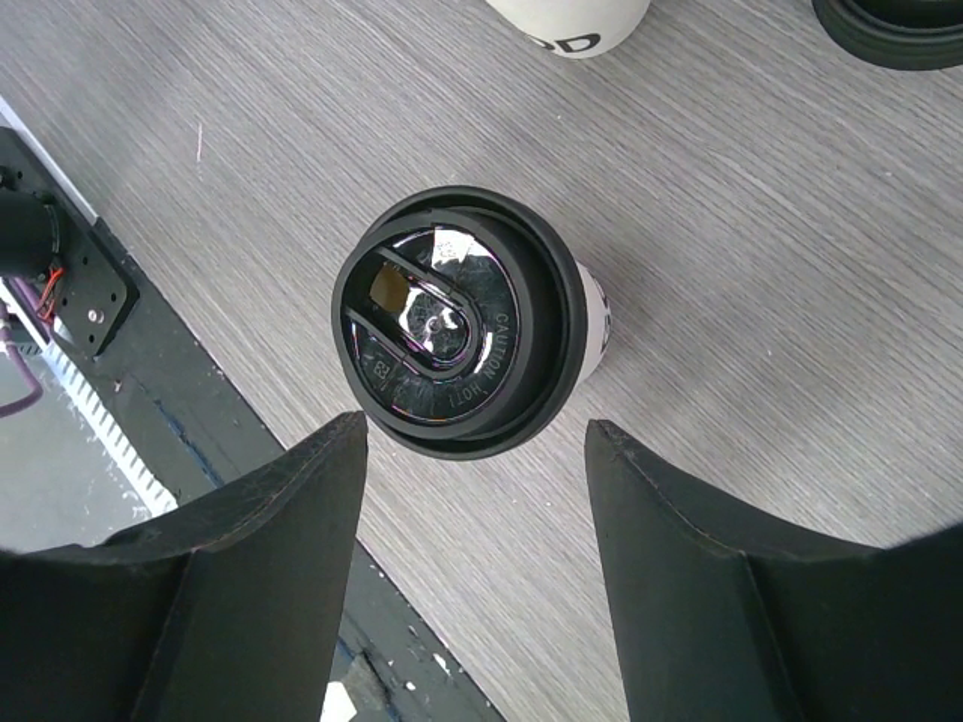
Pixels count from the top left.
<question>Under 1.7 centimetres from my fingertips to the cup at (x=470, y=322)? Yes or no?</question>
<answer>no</answer>
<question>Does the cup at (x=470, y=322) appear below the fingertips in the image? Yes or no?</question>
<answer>no</answer>
